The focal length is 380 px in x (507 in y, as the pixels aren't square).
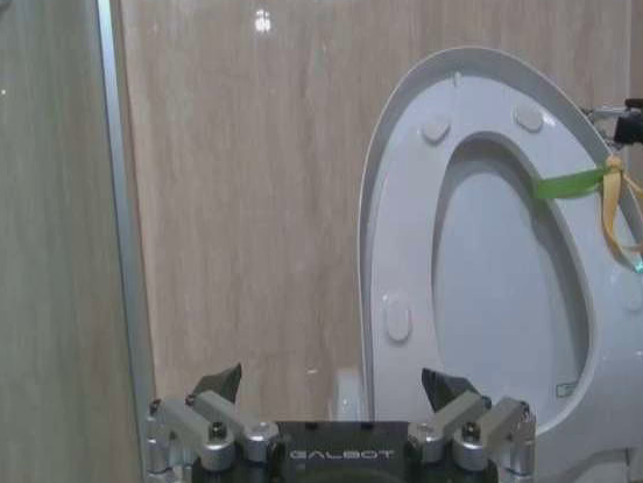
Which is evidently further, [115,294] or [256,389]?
[256,389]

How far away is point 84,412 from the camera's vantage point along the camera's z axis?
713mm

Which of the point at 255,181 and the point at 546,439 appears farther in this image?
the point at 255,181

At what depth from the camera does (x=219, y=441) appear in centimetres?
14.1

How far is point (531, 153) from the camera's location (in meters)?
0.510

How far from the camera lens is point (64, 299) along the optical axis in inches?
28.60

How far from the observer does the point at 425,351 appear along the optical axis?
45.6cm

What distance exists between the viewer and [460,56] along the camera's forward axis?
1.785ft

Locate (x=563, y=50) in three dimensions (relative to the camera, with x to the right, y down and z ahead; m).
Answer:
(0.518, -0.306, 0.822)

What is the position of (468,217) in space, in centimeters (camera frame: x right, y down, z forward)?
(20.8, -2.5, 53.6)

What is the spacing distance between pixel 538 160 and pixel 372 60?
1.314ft

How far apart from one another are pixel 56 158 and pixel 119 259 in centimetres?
18.5

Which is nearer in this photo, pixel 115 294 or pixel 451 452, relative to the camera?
pixel 451 452

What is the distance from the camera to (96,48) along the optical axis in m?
0.737

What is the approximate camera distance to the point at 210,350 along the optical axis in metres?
0.805

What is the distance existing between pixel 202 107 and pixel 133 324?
0.363 m

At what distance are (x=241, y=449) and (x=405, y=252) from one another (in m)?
0.364

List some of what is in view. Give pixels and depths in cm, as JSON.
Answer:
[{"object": "lid", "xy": [408, 207], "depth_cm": 49.4}]
